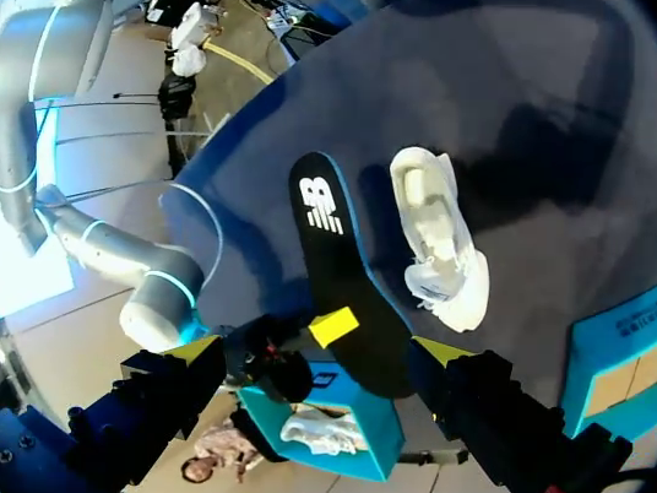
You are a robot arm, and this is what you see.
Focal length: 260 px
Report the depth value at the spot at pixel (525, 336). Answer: 13.5 inches.
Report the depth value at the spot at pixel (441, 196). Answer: 13.9 inches.
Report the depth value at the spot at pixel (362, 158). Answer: 16.8 inches.
